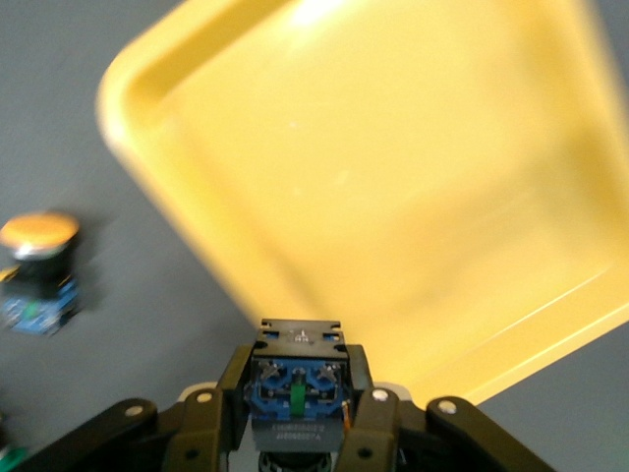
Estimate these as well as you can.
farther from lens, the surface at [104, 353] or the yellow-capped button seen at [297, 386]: the surface at [104, 353]
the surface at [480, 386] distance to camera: 28.9 centimetres
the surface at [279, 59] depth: 23.7 centimetres
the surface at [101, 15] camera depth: 22.8 centimetres
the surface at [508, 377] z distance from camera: 28.6 centimetres
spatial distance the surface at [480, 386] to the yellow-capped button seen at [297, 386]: 21.8 centimetres
